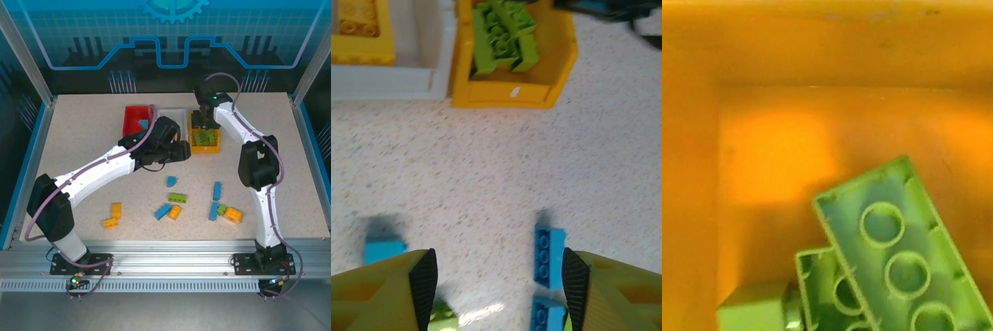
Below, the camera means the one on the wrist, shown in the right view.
Distance between the surface at (887, 206) and the surface at (894, 322) please
3.3 cm
Estimate how far from the lens the surface at (708, 113) is.
15.8 cm
Estimate the distance that separates the surface at (686, 305) and the surface at (824, 86).
8.5 cm
What is the depth value of the surface at (894, 322)?
13.6 cm
